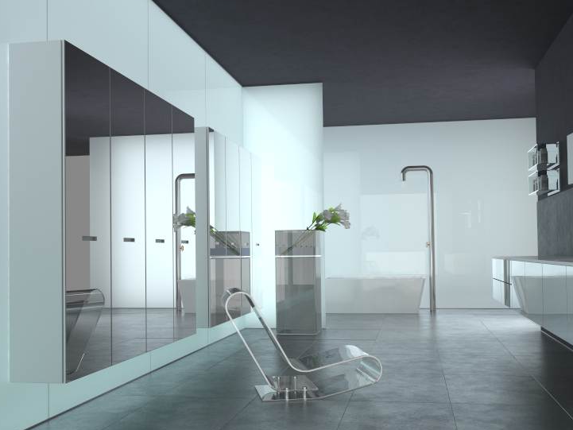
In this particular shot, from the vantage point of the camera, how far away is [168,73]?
774 centimetres

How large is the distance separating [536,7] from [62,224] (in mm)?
5683

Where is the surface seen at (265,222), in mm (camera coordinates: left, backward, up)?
(321, -10917, -112)

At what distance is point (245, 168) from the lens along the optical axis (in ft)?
31.0

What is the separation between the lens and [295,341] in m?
9.27

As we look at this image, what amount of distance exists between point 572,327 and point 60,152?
3.57 meters

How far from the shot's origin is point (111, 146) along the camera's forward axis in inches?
207

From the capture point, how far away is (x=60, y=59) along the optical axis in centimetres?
459

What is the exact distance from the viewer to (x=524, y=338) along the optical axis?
9.19 m

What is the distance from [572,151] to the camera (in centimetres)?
745

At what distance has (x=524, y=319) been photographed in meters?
11.8

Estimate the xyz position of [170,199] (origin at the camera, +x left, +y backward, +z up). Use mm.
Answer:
(1070, -6501, 138)

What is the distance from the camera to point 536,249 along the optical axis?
545 inches

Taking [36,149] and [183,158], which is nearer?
[36,149]

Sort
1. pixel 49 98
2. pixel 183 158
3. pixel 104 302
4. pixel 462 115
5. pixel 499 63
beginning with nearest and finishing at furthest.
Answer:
pixel 49 98
pixel 104 302
pixel 183 158
pixel 499 63
pixel 462 115

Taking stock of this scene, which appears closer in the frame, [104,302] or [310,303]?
[104,302]

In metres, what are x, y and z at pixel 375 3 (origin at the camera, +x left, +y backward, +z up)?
(-0.94, -7.49, 2.23)

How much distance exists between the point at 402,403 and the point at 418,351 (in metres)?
2.83

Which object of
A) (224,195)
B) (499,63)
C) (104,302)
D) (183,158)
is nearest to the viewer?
(104,302)

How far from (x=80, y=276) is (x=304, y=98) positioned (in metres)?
6.78

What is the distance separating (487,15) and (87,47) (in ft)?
14.8

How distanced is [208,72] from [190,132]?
2.36m

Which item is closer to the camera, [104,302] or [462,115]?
[104,302]
